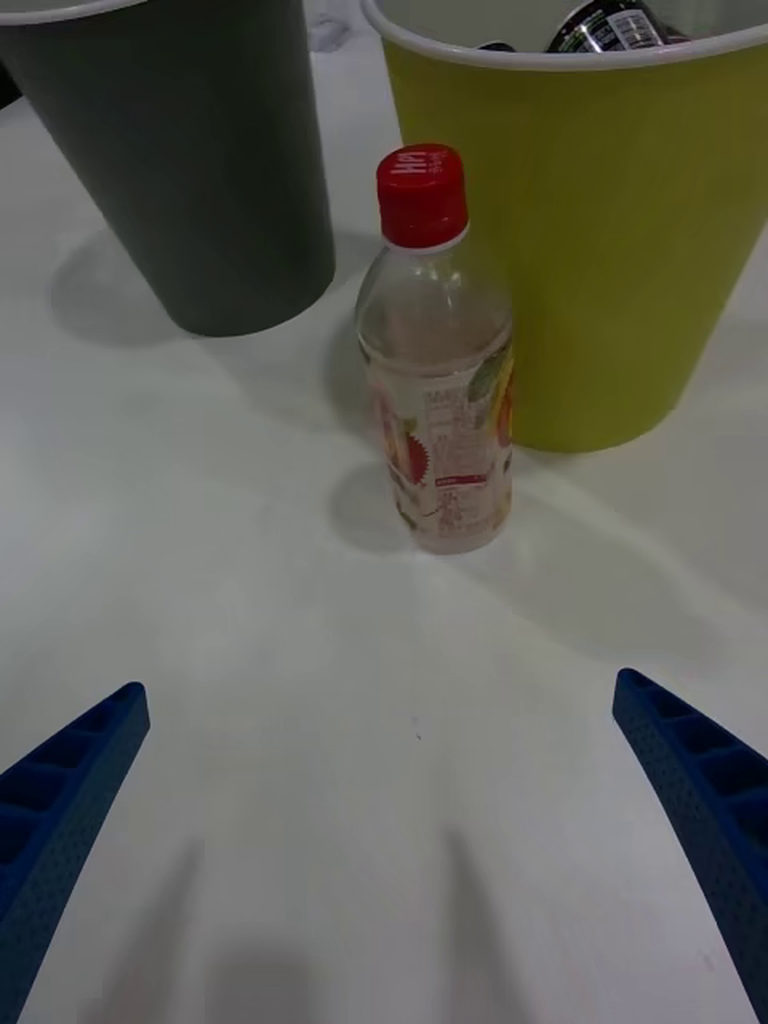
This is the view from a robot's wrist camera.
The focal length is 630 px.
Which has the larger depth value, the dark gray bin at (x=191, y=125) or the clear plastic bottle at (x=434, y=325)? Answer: That's the dark gray bin.
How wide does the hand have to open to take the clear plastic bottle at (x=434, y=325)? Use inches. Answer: I'd say 2.4 inches.
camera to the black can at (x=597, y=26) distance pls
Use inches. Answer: Estimated at 10.8 inches.
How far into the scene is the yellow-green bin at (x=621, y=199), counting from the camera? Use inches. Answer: Looks like 9.5 inches.
